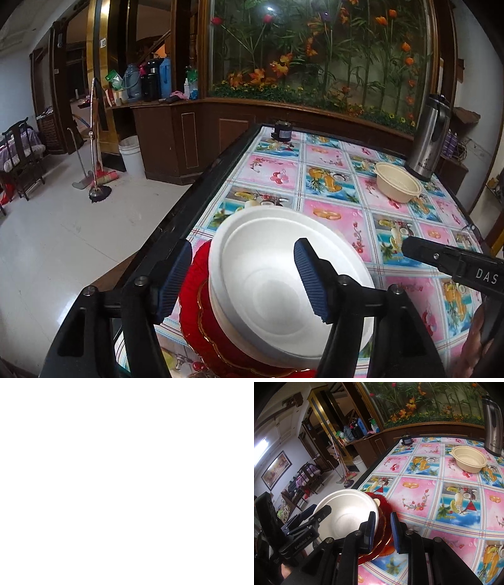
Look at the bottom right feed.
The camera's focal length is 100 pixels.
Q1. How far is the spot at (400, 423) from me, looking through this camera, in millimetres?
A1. Looks like 1083 millimetres.

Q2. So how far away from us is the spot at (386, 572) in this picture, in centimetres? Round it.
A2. Approximately 14 centimetres.

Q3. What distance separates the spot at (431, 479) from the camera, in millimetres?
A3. Roughly 272 millimetres.

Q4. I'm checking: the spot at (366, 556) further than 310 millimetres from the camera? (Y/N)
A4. N

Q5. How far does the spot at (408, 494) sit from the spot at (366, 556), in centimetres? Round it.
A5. ~20 centimetres

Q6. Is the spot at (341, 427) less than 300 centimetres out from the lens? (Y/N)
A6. Y

